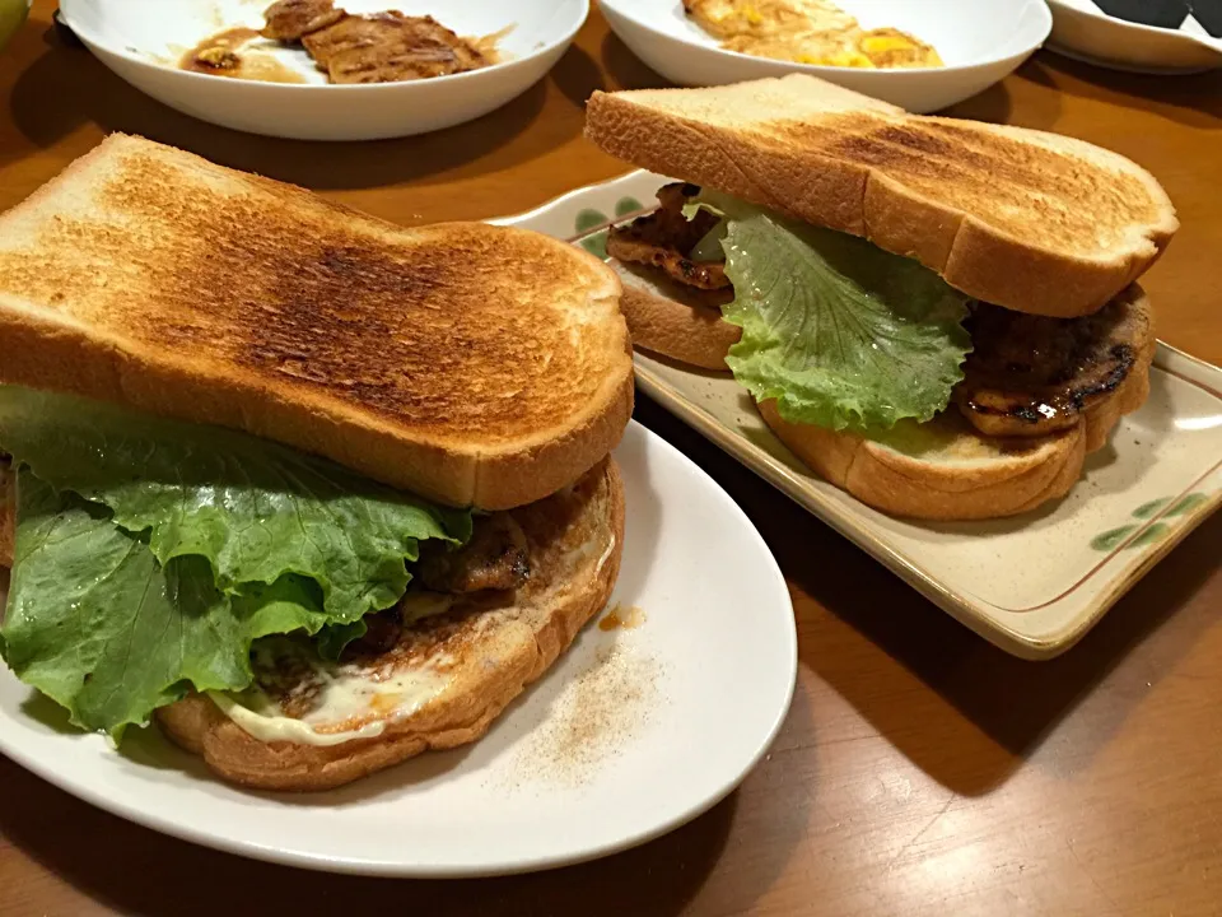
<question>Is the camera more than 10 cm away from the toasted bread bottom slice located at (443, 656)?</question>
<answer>yes</answer>
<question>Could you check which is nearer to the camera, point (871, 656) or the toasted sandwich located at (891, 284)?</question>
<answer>point (871, 656)</answer>
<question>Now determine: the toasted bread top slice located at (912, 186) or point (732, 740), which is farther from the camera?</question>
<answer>the toasted bread top slice located at (912, 186)</answer>
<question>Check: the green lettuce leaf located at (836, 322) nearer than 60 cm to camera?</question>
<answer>yes</answer>
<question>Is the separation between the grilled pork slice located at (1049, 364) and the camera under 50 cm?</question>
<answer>yes</answer>
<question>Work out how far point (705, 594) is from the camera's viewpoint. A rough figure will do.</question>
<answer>27 cm</answer>
